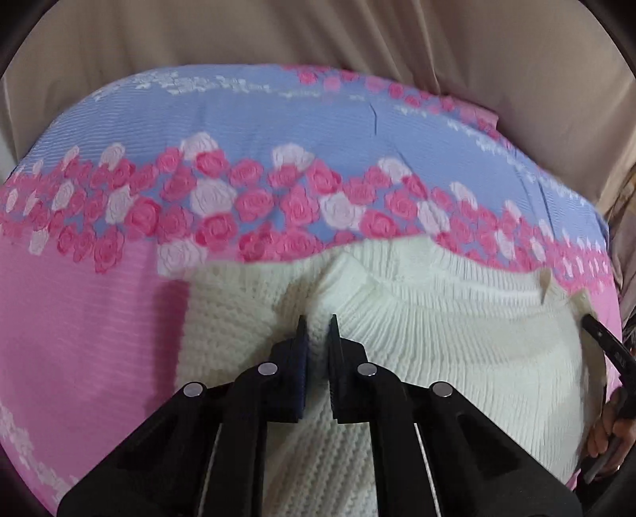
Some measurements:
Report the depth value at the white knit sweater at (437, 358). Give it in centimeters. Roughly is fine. 12
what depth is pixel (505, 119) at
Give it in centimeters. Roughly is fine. 33
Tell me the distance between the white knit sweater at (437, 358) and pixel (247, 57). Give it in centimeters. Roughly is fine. 49
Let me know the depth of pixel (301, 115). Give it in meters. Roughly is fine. 0.23
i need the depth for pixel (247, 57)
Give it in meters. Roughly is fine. 0.30
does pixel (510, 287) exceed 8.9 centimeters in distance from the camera yes
